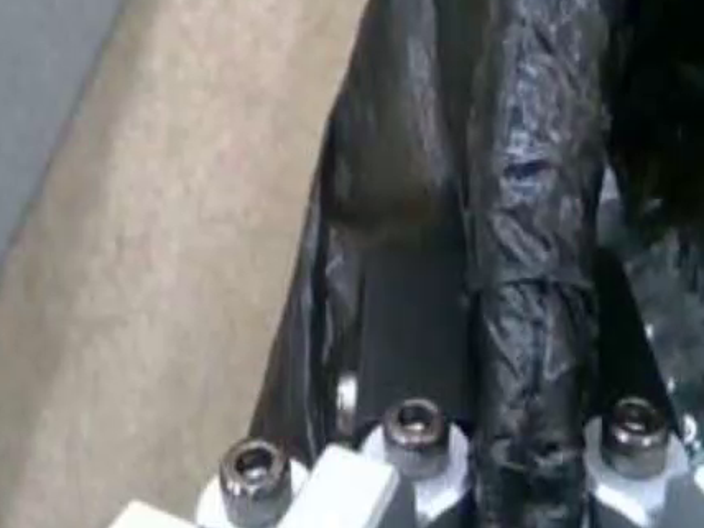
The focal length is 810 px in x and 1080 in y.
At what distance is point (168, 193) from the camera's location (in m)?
0.533

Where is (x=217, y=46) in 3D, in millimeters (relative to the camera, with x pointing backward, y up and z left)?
(-561, 113, 92)

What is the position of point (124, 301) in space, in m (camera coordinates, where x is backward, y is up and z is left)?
(-0.513, -0.017, 0.141)

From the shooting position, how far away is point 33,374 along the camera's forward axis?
20.07 inches

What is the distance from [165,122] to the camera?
21.65 inches

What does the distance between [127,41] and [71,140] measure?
0.066m

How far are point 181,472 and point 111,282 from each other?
4.30 inches

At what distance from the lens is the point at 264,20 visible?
0.562 m

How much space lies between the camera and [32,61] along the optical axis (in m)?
0.509

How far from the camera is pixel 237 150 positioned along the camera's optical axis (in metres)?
0.532

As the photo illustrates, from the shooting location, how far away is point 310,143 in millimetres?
524

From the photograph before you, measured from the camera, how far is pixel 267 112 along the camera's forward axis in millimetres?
537

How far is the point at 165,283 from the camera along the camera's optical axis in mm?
512

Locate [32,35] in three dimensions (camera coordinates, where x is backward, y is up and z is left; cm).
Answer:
(-50.3, 10.6, 19.5)
